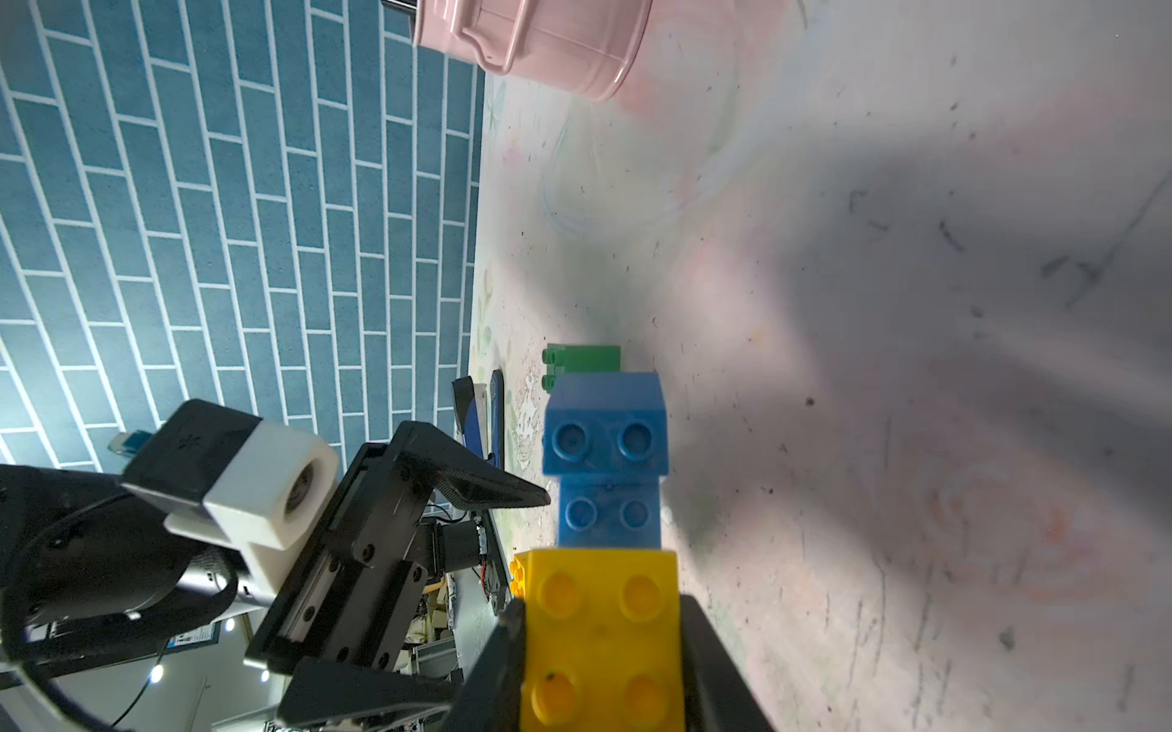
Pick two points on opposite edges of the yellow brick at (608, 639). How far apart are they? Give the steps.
True span ≈ 3.0 cm
Edge pixels: (526, 642), (680, 638)
Span in pixels = √((680 − 526)² + (642 − 638)²) = 154 px
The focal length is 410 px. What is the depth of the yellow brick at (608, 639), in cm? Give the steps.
Distance = focal length × true span ÷ span in pixels = 410 × 3.0 ÷ 154 = 8.0 cm
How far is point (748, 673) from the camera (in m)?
0.18
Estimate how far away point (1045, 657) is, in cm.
9.6
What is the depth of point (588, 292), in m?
0.31
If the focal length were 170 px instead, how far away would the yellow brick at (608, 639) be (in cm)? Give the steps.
Distance = focal length × true span ÷ span in pixels = 170 × 3.0 ÷ 154 = 3.3 cm
